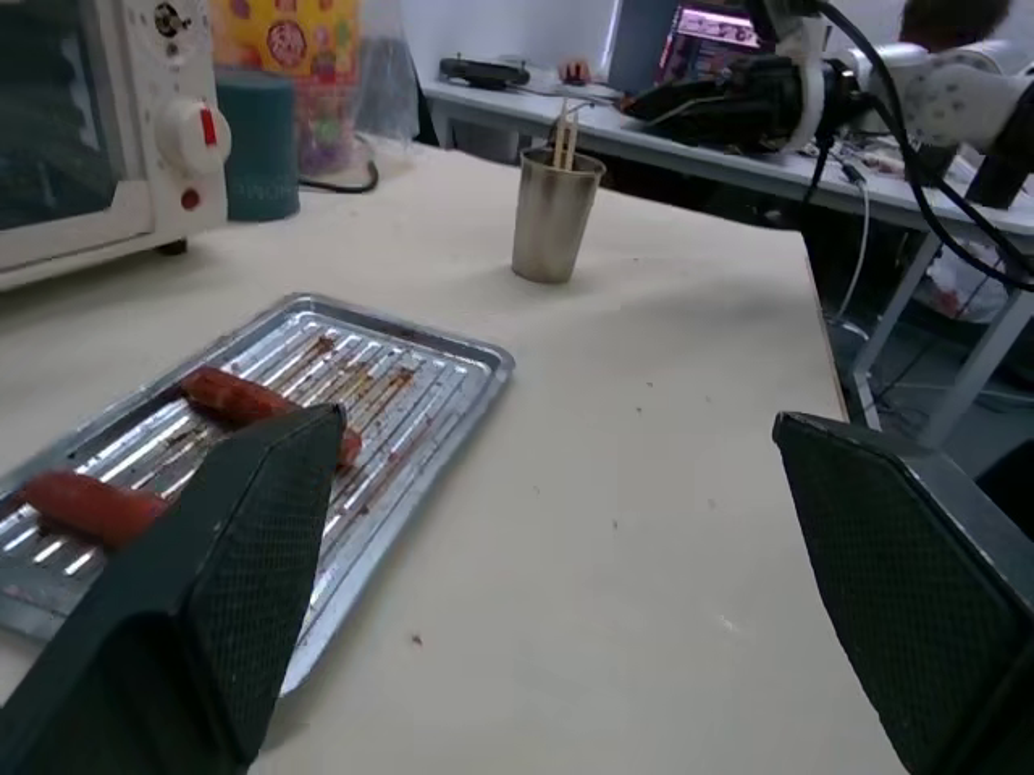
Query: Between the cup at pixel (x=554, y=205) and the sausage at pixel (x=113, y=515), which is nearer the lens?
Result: Comparing the sausage at pixel (x=113, y=515) with the cup at pixel (x=554, y=205), the nearer to the camera is the sausage.
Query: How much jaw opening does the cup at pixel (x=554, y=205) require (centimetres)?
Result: The breadth of the cup at pixel (x=554, y=205) is about 4.8 centimetres.
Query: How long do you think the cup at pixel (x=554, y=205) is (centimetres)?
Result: The object referred to as the cup at pixel (x=554, y=205) is roughly 8.2 centimetres long.
